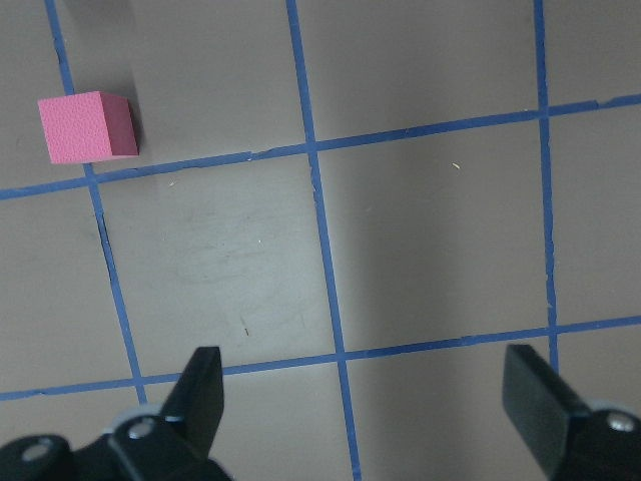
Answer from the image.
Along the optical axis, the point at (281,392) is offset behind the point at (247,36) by 8 centimeters.
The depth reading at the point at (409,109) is 47 centimeters.
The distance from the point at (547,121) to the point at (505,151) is 5 centimeters.
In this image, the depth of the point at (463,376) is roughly 53 centimeters.
